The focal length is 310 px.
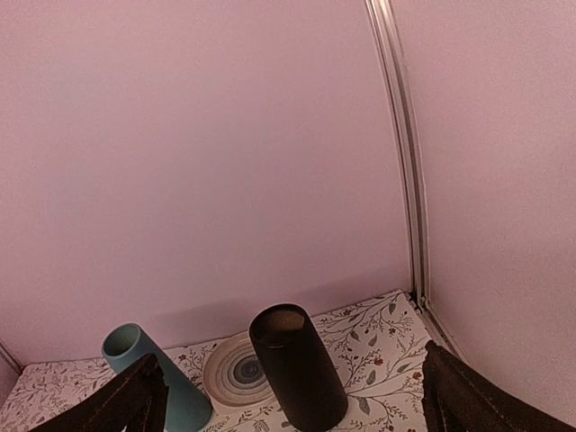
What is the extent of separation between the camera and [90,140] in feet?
1.466

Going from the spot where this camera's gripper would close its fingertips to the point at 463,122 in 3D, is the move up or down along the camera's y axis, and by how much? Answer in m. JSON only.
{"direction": "up", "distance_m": 0.165}

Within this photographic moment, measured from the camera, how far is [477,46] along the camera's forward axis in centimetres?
24.5

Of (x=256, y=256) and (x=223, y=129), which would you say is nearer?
(x=223, y=129)

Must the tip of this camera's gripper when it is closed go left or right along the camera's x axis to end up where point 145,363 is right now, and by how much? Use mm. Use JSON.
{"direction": "left", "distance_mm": 48}

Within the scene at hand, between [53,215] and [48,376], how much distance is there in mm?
495

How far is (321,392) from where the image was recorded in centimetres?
34.2

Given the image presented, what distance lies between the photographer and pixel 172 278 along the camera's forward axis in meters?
0.561

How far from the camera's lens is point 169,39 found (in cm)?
40.2

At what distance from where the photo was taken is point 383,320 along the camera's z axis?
1.810ft

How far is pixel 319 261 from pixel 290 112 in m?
0.278

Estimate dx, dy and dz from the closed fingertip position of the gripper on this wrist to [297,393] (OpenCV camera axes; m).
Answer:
(0.009, 0.169, 0.242)

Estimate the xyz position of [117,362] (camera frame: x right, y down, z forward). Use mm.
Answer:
(-228, 197, 332)

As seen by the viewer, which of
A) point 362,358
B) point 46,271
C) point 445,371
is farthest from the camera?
point 46,271

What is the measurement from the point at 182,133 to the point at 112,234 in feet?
0.787

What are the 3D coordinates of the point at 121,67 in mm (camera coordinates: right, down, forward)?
(-272, -237, 409)

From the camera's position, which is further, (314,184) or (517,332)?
(314,184)

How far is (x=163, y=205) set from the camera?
505 millimetres

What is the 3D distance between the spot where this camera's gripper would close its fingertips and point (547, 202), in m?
0.277

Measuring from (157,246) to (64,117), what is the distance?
0.972 feet

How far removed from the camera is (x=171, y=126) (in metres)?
0.456

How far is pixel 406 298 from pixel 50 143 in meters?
0.758

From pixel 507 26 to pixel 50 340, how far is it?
3.502 ft

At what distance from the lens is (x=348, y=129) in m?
0.485

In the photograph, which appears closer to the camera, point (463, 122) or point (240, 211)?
point (463, 122)

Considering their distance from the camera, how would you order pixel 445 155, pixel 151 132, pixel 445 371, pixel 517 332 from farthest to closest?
pixel 151 132, pixel 445 155, pixel 517 332, pixel 445 371

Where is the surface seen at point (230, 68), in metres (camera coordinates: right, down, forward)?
(-0.090, -0.224, 0.432)
